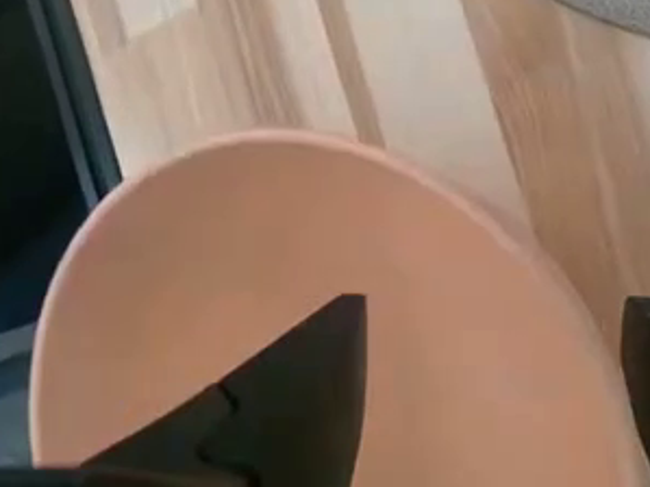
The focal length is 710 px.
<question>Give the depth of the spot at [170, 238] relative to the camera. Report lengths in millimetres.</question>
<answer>200 mm.</answer>
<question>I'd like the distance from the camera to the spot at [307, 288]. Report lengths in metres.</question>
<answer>0.221 m.</answer>
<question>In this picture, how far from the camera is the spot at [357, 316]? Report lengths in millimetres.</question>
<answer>99 mm.</answer>
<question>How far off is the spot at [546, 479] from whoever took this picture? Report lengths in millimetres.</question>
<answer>196 mm.</answer>
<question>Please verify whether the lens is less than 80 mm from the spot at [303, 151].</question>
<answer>No.</answer>
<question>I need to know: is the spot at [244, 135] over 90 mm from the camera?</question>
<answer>Yes.</answer>
